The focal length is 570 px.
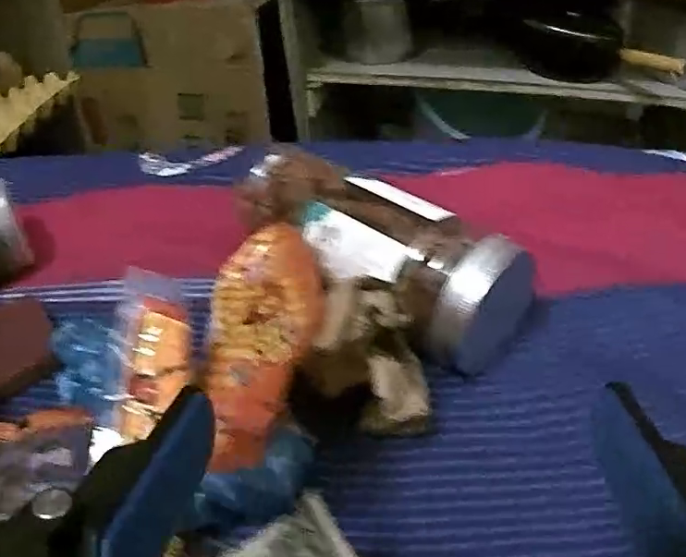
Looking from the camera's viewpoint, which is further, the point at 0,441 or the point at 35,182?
the point at 35,182

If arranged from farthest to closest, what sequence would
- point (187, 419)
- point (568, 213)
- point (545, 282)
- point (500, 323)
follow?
point (568, 213)
point (545, 282)
point (500, 323)
point (187, 419)

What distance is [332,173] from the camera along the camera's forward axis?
0.906 feet

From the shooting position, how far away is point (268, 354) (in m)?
0.175

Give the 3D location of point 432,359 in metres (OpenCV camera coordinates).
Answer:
(0.037, 0.035, 0.239)

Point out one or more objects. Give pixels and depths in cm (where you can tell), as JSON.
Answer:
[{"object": "orange snack bag", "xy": [260, 339]}, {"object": "silver lid", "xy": [485, 306], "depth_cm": 21.4}]

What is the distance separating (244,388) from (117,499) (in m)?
0.093

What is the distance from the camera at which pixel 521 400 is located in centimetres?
22.6

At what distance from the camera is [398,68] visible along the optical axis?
94.1 cm

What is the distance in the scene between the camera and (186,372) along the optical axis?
0.666 ft

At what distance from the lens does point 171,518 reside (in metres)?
0.090

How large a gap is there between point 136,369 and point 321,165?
14.1 cm

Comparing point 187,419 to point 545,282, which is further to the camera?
point 545,282

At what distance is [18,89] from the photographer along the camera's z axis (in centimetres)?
79.4

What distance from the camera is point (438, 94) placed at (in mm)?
996

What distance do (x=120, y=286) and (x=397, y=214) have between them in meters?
0.163

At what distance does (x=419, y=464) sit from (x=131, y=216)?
9.45 inches

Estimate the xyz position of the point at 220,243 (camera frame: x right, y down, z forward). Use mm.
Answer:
(-70, -19, 321)
